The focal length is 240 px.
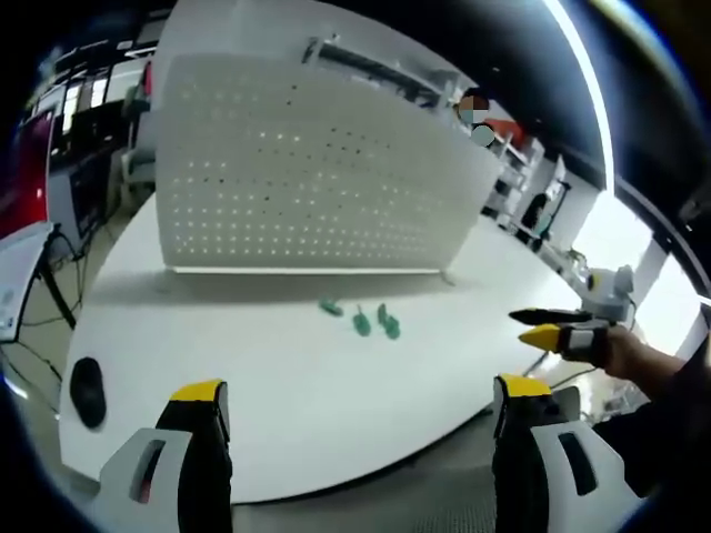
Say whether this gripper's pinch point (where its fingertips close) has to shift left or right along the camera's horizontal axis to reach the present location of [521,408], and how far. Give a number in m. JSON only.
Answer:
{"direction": "right", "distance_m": 0.069}

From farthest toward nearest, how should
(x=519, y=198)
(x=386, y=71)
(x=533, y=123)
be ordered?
(x=519, y=198) > (x=533, y=123) > (x=386, y=71)

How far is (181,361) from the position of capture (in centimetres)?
23.9

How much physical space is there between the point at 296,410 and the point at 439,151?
1.641ft

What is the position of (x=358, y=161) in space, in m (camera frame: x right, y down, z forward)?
(-0.001, -0.184, 0.365)

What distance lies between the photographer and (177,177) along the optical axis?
0.838 feet

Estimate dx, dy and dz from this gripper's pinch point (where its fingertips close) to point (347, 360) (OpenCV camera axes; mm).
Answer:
(-15, 85, 221)

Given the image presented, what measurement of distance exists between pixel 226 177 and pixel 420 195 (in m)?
0.369

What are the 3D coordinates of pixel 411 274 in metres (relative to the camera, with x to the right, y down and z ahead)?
(0.138, 0.008, 0.610)

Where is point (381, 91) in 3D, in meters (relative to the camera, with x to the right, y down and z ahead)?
(0.036, -0.283, 0.292)

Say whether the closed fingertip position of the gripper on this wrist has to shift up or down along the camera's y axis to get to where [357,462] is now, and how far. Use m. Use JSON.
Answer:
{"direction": "down", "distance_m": 0.182}

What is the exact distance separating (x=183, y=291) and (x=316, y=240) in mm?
266

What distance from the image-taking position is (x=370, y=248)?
50.6 cm

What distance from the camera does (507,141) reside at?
107.95 inches

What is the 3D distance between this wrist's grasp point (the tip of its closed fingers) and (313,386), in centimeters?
20.7

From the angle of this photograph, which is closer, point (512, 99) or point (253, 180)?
point (253, 180)

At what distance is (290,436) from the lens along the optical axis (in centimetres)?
22.4

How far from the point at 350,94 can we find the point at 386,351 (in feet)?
1.364

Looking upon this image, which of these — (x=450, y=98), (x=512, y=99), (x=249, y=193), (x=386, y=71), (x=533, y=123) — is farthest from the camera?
(x=533, y=123)

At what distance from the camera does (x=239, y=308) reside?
352mm

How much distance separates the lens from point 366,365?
34.8 centimetres

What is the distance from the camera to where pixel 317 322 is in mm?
388

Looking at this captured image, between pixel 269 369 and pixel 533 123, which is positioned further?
pixel 533 123

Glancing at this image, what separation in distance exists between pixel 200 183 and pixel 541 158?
574.3cm

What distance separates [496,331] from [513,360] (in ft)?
0.310

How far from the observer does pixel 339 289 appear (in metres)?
0.474

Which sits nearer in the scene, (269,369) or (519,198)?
(269,369)
